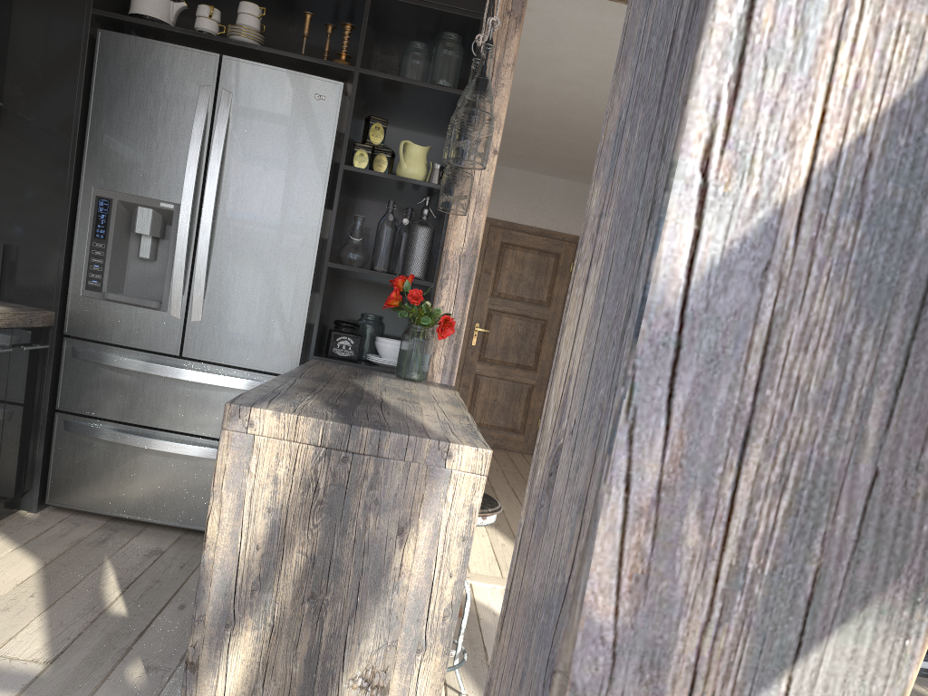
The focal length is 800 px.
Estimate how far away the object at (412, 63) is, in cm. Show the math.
Edge pixels: (419, 41), (413, 79)
Physical span ≈ 15.9 cm
Apparent span = √((419 - 413)² + (79 - 41)²) = 38 px
Depth = focal length · physical span / apparent span = 800 · 15.9 / 38 = 334.7 cm
